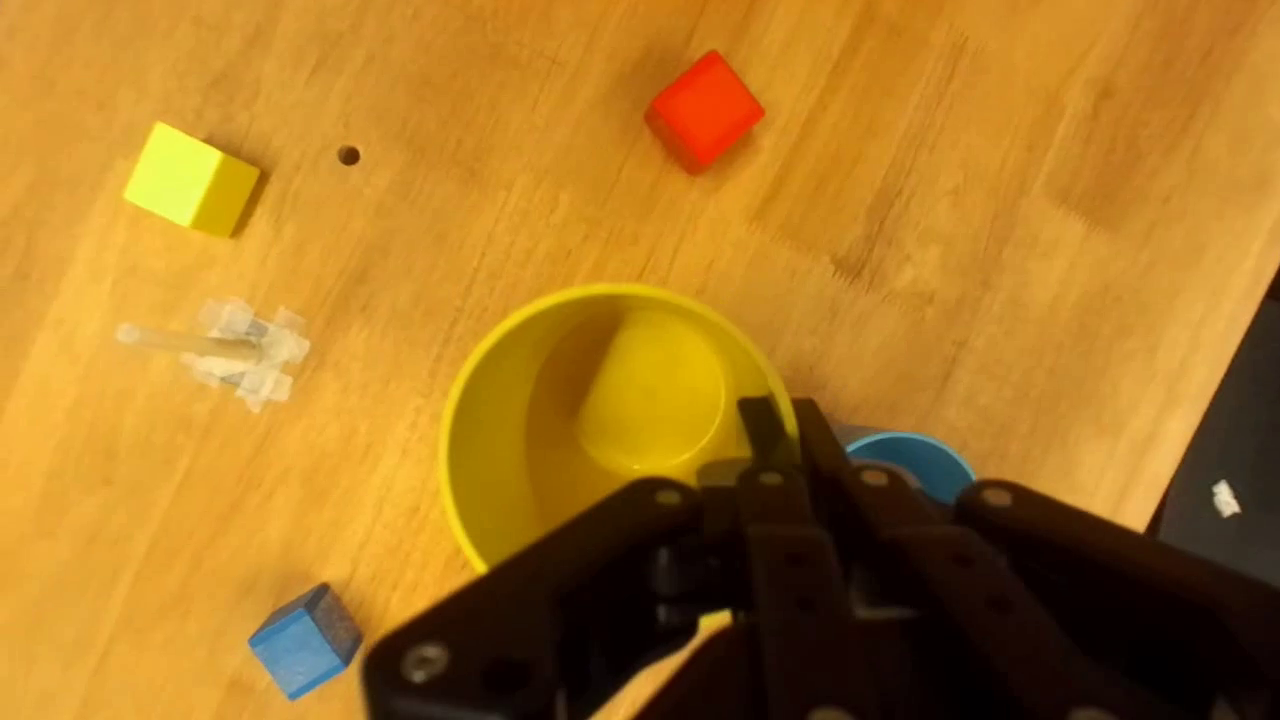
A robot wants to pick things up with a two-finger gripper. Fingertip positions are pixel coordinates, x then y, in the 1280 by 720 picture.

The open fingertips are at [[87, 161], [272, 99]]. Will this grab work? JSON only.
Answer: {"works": false, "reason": "slips"}

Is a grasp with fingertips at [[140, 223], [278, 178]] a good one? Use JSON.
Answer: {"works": true}

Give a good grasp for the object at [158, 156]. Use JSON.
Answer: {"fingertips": [[114, 144], [287, 228]]}

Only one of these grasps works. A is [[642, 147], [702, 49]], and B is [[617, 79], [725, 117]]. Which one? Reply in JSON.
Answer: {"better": "A", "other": "finger_hits_object"}

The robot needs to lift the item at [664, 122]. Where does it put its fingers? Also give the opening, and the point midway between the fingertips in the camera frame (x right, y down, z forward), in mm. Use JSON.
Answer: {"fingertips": [[666, 201], [733, 42]], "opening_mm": 79, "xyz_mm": [26, -112, 338]}

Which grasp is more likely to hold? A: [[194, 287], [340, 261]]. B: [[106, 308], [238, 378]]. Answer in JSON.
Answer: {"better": "B", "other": "misses"}

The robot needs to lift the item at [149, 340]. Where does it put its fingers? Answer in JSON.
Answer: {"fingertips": [[107, 359], [254, 329]]}

